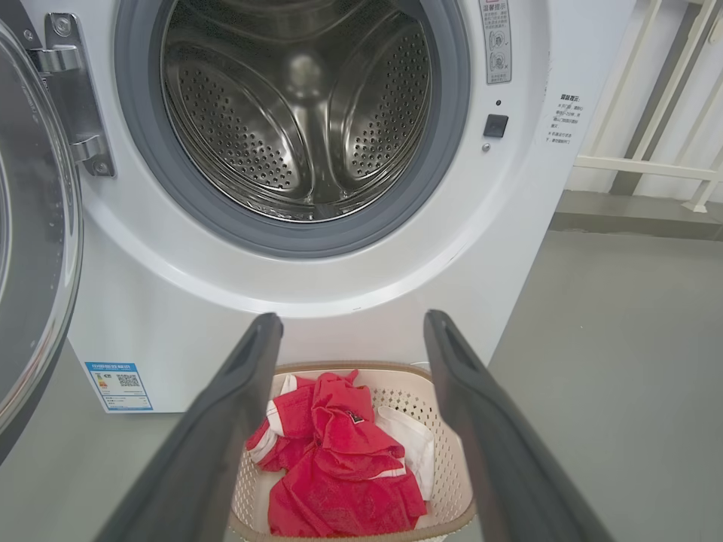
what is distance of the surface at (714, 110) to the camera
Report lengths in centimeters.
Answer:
around 133.3cm
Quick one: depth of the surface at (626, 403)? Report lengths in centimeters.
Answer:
around 72.1cm
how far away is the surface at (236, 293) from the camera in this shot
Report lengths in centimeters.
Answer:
around 48.0cm
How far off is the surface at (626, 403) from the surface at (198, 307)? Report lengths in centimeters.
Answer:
around 82.0cm
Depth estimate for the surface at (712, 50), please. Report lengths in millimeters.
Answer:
around 1233mm
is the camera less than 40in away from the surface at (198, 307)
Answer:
yes
